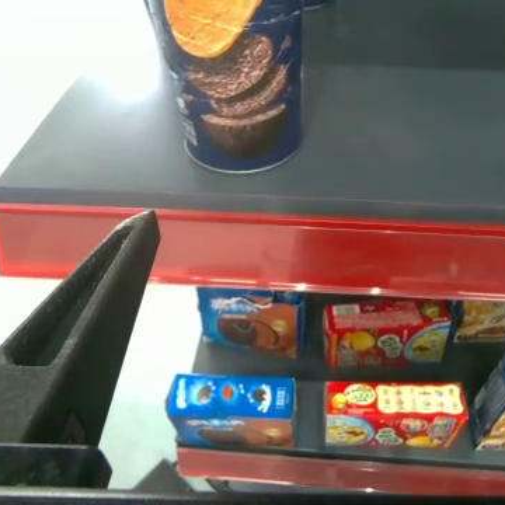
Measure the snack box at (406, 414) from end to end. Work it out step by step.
Real size ≈ 14.6 cm
Edges: (325, 413), (467, 415)
Size in pixels = √((467 − 325)² + (415 − 413)²) = 142 px
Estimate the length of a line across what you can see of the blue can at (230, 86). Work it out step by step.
Real size ≈ 5.9 cm
Edges: (176, 86), (300, 86)
Size in pixels = 300 − 176 = 124 px
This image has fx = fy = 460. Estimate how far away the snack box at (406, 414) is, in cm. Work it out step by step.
Depth = focal length × real size ÷ size in pixels = 460 × 14.6 ÷ 142 = 47.3 cm
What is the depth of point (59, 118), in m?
0.280
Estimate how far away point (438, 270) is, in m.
0.228
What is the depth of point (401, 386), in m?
0.489
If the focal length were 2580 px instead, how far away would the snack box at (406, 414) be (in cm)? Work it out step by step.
Depth = focal length × real size ÷ size in pixels = 2580 × 14.6 ÷ 142 = 265.3 cm
